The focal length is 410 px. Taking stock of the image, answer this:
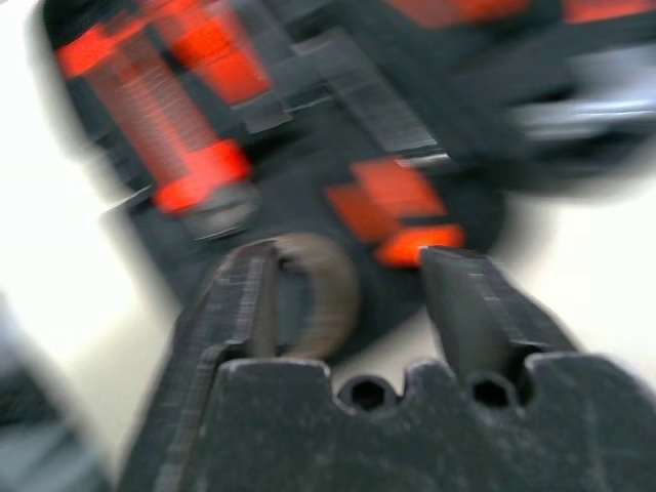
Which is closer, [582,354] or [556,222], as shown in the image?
[582,354]

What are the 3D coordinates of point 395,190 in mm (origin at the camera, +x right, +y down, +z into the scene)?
(21, -16, 118)

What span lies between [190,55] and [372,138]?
9.3cm

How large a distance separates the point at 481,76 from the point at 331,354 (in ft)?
0.414

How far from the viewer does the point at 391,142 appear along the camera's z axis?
15.9cm

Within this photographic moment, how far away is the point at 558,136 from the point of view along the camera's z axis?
152 millimetres

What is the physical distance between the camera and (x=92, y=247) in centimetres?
17.4

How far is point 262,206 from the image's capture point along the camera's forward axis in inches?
6.18

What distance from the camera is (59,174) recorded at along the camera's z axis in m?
0.187

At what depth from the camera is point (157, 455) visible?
0.042 meters

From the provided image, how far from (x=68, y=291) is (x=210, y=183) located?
7.7 centimetres

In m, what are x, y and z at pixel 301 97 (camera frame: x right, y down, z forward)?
(-0.009, -0.062, 0.170)

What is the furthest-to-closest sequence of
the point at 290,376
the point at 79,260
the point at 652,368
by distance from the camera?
the point at 79,260, the point at 652,368, the point at 290,376

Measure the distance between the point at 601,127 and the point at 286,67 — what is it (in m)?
0.129

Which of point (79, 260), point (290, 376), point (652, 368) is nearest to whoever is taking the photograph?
point (290, 376)

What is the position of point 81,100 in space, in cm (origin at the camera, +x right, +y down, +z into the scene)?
(-11.1, -6.6, 18.5)

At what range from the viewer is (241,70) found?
0.177 m

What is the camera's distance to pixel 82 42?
0.621ft

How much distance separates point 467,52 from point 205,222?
0.128 meters

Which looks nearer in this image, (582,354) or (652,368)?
(582,354)

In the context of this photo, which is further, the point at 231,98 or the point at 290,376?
the point at 231,98

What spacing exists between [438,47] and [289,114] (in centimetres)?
6.8

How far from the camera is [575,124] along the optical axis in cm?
15.4
